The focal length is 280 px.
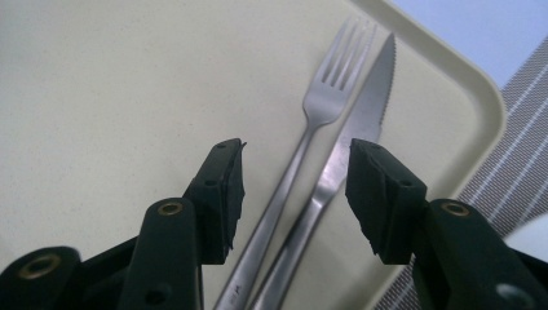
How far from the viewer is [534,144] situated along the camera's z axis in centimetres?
16.9

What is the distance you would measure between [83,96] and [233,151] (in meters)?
0.12

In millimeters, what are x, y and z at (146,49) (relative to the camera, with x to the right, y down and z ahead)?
(-78, -65, 173)

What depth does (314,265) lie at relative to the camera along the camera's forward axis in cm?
13.7

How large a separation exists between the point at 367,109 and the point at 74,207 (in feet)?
0.55

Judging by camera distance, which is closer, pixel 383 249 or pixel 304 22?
pixel 383 249

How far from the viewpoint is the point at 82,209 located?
0.14 meters

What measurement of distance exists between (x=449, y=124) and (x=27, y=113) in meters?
0.24

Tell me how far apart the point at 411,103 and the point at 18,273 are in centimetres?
18.4

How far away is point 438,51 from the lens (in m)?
0.17

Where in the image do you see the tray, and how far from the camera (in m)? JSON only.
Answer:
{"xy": [116, 83], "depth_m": 0.164}

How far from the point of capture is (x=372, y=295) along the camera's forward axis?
0.12 meters

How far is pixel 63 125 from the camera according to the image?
15.4 cm

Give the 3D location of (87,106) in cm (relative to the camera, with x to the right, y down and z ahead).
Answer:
(-10.6, -2.7, 15.8)

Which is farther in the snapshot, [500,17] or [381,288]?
[500,17]

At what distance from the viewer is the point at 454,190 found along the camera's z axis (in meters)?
0.14

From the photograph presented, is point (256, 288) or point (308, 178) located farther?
point (308, 178)

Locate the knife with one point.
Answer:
(345, 155)

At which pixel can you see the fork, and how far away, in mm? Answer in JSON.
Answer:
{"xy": [309, 140], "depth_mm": 158}

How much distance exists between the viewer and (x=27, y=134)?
0.15 meters
